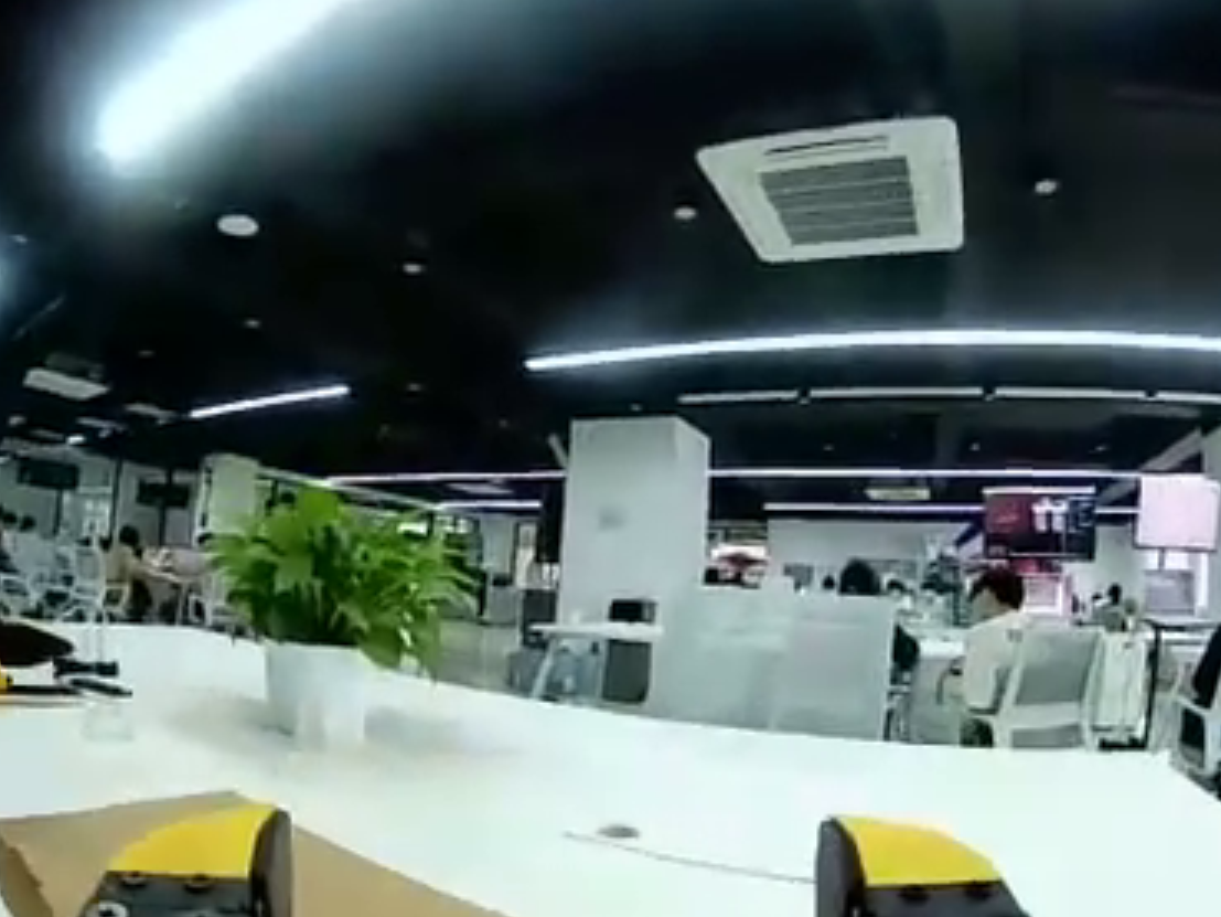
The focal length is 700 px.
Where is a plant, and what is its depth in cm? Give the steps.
Location: (319, 574)
Edges: (323, 645), (353, 513)
Apparent span = sqrt((353 - 323)^2 + (645 - 513)^2) = 135 px
Actual span ≈ 17.4 cm
Depth = focal length * actual span / apparent span = 700 * 17.4 / 135 = 90.2 cm
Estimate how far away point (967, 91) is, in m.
1.76
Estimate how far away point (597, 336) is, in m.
4.18
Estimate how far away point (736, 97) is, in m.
2.08
